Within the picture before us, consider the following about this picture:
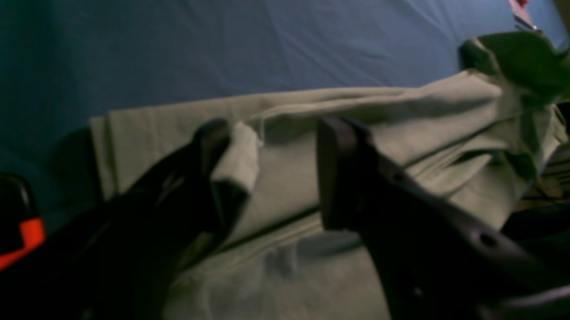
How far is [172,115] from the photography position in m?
0.146

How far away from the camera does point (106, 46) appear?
0.453 ft

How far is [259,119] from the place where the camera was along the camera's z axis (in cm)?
16.8

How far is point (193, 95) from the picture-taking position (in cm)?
15.6

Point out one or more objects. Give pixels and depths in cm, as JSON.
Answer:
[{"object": "T-shirt", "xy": [403, 123], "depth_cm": 24.1}]

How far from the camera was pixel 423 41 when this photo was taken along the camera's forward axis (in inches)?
12.18

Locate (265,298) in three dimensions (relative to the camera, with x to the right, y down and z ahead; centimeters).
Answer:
(-1.1, 7.8, 14.9)

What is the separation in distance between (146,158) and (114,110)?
2.9 cm

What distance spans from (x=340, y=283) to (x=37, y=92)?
0.197 meters

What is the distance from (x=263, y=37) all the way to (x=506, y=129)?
337 millimetres

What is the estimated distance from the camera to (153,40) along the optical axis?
151mm

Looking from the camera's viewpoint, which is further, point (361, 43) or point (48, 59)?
point (361, 43)

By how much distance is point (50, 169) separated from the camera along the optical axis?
0.116m

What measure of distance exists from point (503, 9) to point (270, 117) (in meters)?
0.579

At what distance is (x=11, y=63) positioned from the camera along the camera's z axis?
0.116 m

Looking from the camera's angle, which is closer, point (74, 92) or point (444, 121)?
point (74, 92)

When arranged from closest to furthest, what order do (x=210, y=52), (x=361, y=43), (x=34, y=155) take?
(x=34, y=155) → (x=210, y=52) → (x=361, y=43)

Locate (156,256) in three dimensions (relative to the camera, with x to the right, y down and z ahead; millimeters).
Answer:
(-36, 27, 74)
